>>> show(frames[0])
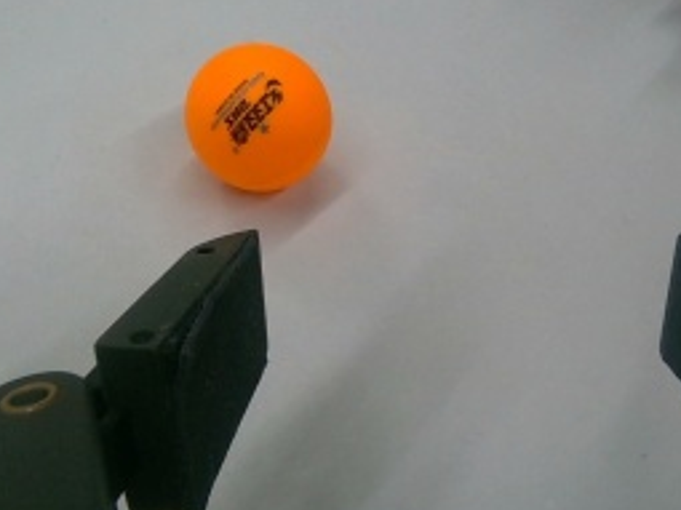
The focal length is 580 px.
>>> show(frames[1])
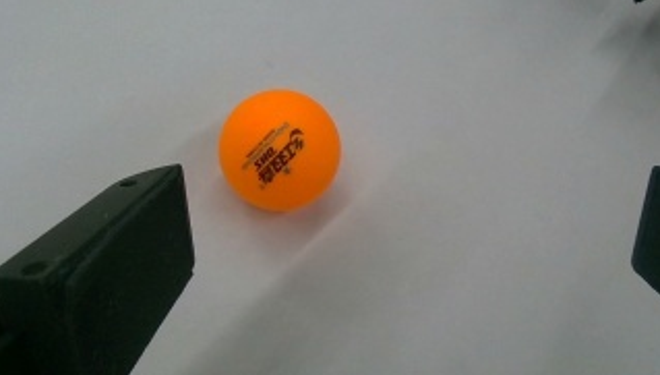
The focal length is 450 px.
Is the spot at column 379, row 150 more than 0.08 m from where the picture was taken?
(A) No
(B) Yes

B

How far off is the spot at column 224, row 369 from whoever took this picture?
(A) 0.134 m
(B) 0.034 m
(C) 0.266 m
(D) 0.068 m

A

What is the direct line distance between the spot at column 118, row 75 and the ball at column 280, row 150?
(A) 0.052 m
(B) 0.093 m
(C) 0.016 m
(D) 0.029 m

B

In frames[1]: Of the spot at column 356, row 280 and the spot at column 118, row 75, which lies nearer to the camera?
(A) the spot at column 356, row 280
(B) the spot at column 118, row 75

A

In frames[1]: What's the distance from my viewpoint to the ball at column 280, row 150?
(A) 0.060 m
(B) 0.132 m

B

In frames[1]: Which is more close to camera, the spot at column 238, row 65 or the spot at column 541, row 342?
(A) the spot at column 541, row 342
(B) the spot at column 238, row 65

A

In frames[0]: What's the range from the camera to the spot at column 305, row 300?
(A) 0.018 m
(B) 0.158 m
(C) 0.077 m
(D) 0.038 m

B

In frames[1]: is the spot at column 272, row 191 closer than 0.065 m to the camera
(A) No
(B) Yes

A

